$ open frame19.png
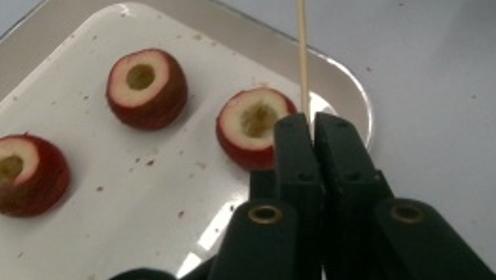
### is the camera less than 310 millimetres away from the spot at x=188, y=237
Yes

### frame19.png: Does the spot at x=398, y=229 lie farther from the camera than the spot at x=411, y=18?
No

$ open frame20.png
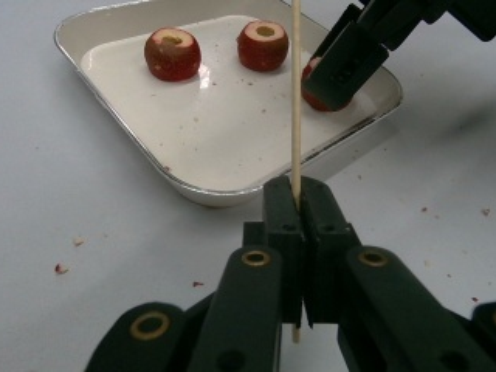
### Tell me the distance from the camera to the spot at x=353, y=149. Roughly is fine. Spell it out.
One hundred seventy-seven millimetres

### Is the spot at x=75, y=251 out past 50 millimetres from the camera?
Yes

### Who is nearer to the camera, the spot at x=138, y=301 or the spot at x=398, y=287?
The spot at x=398, y=287

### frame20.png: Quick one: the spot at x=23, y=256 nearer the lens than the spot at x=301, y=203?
No

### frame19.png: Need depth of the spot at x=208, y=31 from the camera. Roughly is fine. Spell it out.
One hundred eighty-two millimetres

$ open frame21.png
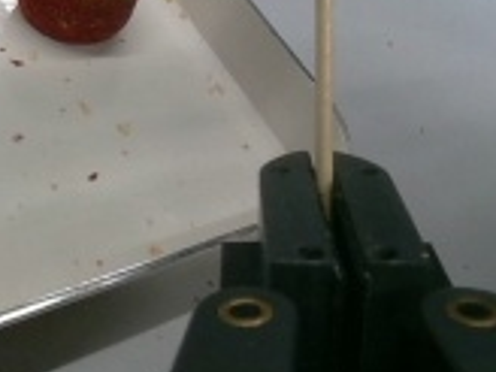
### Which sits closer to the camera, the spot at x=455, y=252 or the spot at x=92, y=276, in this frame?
The spot at x=92, y=276

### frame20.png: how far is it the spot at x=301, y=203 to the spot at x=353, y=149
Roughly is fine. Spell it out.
Ninety-eight millimetres

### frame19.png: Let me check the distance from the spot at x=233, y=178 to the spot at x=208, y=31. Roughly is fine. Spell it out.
Seventy millimetres

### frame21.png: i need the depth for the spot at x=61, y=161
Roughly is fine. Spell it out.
One hundred forty-six millimetres

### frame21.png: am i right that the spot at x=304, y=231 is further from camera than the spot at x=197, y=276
No

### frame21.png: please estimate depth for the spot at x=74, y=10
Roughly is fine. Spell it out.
One hundred sixty millimetres

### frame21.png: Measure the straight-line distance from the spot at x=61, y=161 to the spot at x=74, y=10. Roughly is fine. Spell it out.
Forty millimetres

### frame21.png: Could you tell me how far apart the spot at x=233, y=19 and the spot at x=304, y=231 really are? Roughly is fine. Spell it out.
One hundred twenty-five millimetres

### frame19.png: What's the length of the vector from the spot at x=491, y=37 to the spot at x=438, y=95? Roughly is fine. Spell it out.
Forty-two millimetres

